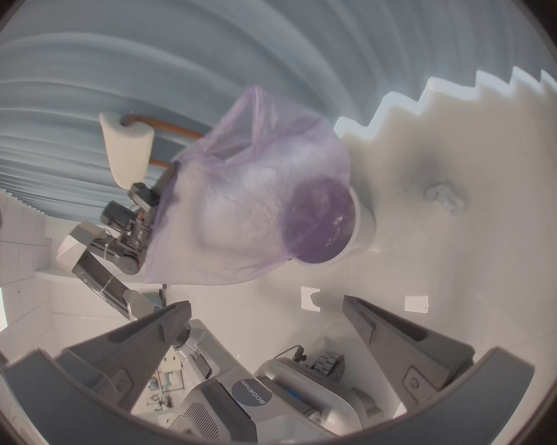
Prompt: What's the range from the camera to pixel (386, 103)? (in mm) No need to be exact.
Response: 491

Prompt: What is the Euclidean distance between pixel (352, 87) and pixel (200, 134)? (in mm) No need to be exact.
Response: 524

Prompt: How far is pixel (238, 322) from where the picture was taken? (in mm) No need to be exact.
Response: 938

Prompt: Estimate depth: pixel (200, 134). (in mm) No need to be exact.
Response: 520

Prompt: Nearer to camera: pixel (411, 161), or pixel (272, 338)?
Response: pixel (411, 161)

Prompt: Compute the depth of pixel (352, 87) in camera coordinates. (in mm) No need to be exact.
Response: 396

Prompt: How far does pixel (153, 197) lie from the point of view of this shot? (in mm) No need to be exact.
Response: 258

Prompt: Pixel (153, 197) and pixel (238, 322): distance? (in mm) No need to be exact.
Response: 963

